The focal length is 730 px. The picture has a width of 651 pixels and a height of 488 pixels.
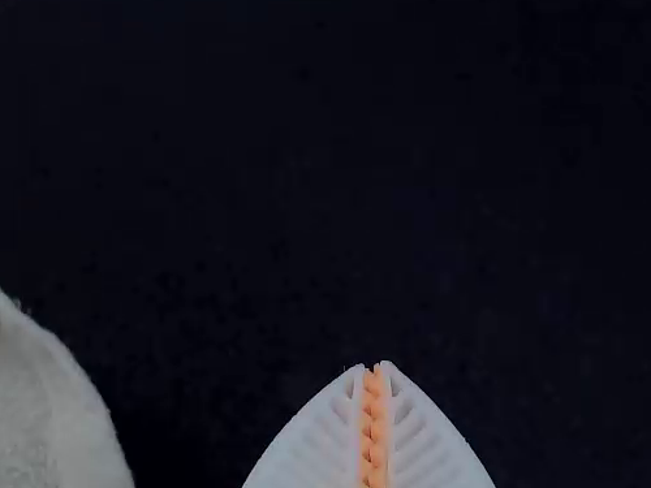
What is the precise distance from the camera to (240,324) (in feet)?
0.78

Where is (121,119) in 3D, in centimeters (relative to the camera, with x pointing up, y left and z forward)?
(5.1, 8.4, 28.1)

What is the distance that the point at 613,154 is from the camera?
11.03 inches

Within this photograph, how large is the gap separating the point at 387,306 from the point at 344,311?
0.01 m

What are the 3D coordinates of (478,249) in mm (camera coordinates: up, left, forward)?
(-2, -55, 254)

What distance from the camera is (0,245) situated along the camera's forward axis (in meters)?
0.25

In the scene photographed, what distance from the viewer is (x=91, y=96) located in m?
0.29

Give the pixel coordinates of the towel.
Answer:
(26, 448)

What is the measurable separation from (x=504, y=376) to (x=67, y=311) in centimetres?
15.2

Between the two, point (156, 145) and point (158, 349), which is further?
point (156, 145)

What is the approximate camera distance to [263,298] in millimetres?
242

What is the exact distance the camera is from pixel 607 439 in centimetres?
21.8

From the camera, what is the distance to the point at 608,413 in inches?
8.76

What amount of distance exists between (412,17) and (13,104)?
186mm

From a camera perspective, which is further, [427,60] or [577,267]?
[427,60]

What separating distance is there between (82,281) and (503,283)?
14.9 centimetres

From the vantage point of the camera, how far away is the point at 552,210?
26.4 centimetres

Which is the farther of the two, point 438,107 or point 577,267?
point 438,107
